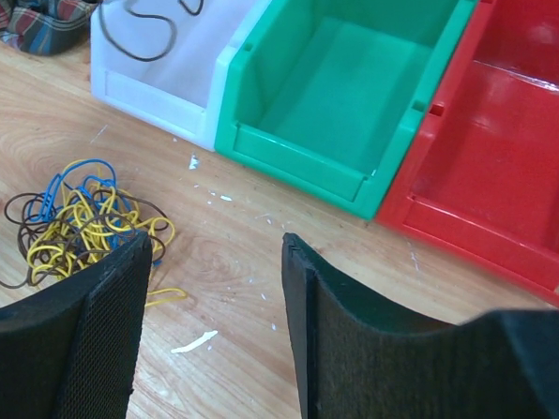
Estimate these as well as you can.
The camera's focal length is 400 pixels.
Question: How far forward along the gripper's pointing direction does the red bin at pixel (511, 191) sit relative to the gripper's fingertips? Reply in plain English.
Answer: Approximately 3.9 inches.

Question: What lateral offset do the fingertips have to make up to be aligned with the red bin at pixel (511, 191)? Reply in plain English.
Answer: Best guess: 7.8 inches to the right.

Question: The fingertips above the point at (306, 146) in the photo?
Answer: No.

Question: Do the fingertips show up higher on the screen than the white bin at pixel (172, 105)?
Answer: No.

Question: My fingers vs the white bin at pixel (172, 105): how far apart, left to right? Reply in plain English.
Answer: Around 1.6 inches to the left.

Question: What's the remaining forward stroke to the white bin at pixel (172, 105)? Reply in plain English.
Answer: Approx. 6.4 inches.

